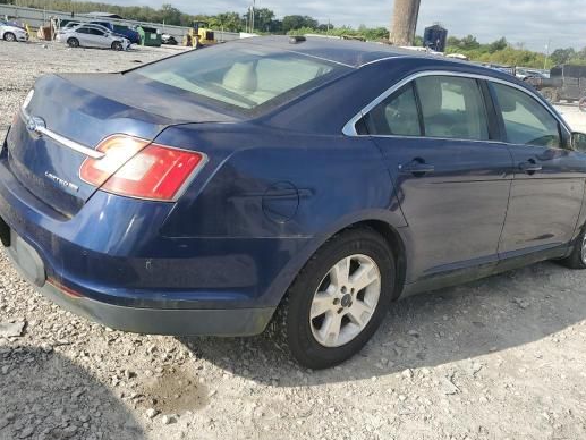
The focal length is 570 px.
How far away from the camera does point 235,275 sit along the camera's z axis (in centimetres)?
246

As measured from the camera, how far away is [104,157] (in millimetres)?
2347

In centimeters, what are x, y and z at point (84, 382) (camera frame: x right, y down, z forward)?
(-97, 75, 268)

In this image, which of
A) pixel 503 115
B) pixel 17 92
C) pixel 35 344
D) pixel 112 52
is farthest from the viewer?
pixel 112 52

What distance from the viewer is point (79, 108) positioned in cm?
255

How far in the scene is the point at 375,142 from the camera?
2.87m

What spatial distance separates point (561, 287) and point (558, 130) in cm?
126

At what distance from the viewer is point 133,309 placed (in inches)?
92.8

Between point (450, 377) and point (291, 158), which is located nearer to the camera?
point (291, 158)

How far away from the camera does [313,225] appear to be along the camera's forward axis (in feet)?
8.40

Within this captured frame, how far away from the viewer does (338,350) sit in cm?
300

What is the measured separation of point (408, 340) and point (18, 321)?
2.19 meters

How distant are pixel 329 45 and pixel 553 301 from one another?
8.36ft

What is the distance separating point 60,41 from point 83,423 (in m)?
39.2

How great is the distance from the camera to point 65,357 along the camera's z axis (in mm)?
2840

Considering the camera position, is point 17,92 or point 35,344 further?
point 17,92

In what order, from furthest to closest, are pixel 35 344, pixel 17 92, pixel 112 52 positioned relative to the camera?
1. pixel 112 52
2. pixel 17 92
3. pixel 35 344

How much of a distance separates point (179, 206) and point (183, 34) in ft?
225

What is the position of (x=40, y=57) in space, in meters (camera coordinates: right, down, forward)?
(-10.12, -6.52, 23.12)

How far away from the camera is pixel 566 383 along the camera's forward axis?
3185 mm

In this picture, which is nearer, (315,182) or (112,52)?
(315,182)

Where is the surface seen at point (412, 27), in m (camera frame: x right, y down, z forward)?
(2.38, -3.84, 11.35)

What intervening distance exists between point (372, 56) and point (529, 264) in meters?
2.37
